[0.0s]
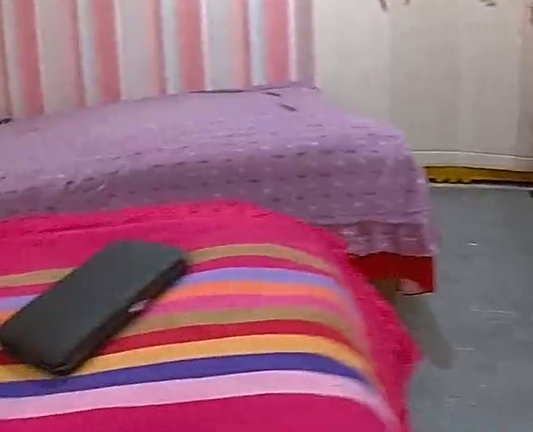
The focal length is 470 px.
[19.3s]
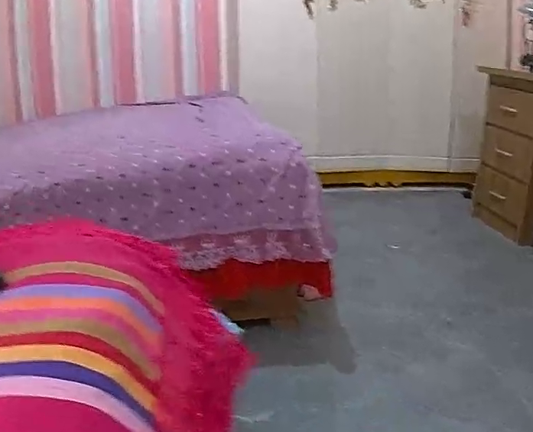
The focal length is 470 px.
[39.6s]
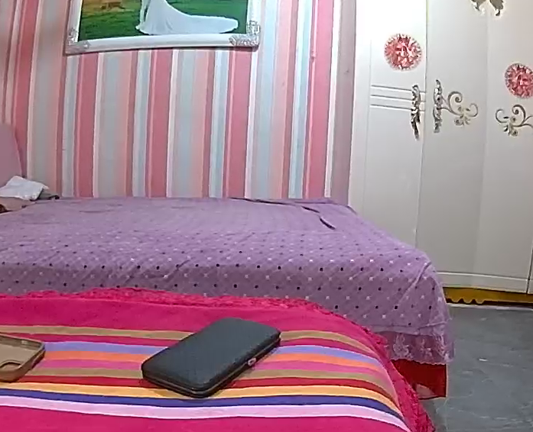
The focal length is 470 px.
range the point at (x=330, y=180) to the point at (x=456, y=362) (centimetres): 169.7
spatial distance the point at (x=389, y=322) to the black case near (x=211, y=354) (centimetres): 80.6
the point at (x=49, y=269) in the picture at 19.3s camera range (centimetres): 40.2
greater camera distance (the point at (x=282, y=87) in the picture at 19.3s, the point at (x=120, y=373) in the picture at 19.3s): point at (x=282, y=87) in the picture at 19.3s
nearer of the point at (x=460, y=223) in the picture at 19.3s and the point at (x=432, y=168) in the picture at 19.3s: point at (x=460, y=223) in the picture at 19.3s
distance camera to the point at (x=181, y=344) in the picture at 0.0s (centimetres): 28.1
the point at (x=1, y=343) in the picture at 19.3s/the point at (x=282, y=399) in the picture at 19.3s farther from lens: point at (x=282, y=399) in the picture at 19.3s
